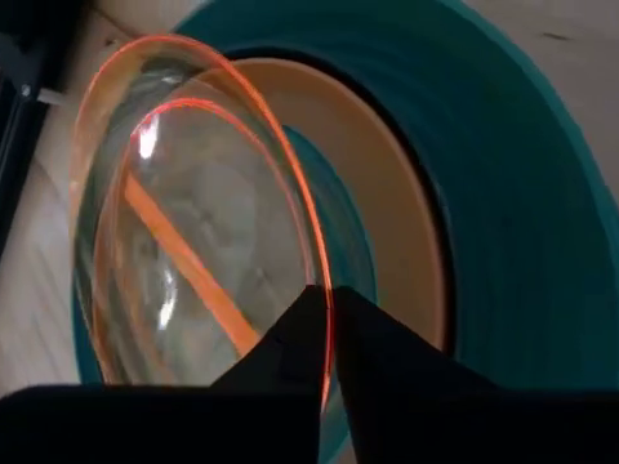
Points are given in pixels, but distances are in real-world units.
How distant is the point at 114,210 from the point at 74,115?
0.764 feet

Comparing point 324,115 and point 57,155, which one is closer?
point 324,115

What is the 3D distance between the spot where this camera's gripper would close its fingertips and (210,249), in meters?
0.053

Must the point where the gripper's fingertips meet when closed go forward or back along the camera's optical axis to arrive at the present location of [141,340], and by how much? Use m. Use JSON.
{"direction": "forward", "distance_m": 0.044}

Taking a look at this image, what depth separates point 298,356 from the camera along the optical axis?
2.63 inches

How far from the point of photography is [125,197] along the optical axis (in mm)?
156

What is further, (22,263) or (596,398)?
(22,263)

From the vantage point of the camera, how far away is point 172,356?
147mm

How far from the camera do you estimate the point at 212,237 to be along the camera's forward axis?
0.140 m

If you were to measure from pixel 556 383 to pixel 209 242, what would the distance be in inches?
4.28

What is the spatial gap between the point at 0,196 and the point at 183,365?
0.375 metres

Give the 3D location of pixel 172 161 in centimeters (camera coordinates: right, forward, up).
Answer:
(-4.9, 14.7, 2.5)

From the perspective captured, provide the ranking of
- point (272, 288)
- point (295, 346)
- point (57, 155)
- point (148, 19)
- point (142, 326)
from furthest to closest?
point (57, 155) → point (148, 19) → point (142, 326) → point (272, 288) → point (295, 346)

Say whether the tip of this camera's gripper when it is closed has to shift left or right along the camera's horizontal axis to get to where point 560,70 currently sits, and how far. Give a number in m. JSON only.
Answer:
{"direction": "right", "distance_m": 0.077}

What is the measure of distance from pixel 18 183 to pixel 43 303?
0.124m

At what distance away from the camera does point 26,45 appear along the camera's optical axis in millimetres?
338

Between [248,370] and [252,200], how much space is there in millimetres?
80

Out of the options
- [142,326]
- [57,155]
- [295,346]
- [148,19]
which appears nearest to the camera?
[295,346]

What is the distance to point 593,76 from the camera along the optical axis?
13.6 cm

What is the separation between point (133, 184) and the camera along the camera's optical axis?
154mm

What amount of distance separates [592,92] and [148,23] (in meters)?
0.269

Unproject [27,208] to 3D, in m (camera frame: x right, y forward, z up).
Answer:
(-0.269, 0.388, 0.023)

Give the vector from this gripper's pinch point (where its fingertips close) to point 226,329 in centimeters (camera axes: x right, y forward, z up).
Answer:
(-3.5, 2.7, -1.2)

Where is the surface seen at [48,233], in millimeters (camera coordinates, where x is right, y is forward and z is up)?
(-230, 359, -2)

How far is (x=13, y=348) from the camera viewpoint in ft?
1.293

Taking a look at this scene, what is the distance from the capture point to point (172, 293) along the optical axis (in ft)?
0.482

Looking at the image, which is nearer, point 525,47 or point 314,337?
point 314,337
